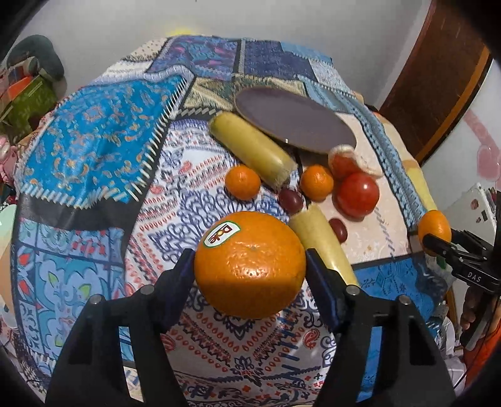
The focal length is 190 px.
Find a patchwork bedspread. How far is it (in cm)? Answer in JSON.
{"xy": [121, 172], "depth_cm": 16.7}
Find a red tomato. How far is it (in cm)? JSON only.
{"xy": [359, 191], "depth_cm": 17.3}
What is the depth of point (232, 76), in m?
0.345
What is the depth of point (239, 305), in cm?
8.3
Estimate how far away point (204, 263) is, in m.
0.090
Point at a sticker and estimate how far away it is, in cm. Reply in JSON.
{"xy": [227, 229], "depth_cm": 10.0}
